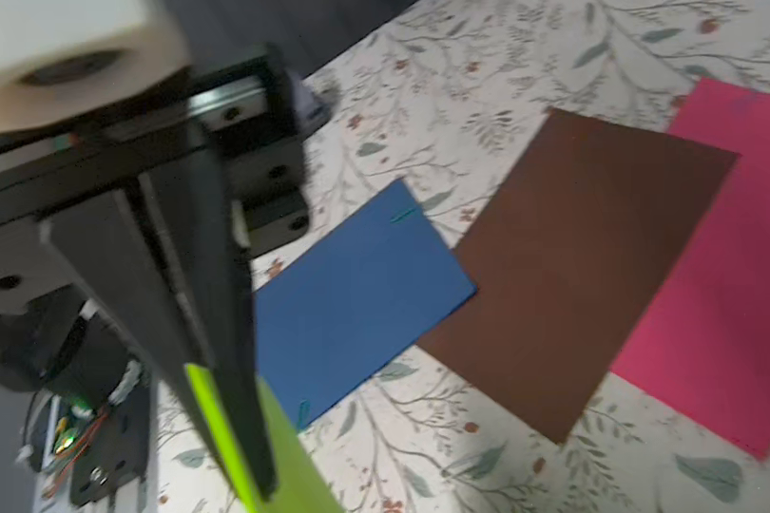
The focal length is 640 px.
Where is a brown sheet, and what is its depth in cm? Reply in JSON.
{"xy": [567, 253], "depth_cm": 42.9}
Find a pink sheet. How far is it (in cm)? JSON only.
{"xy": [739, 328], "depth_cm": 34.9}
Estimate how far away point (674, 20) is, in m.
0.51
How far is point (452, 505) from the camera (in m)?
0.37
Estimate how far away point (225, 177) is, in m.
0.17
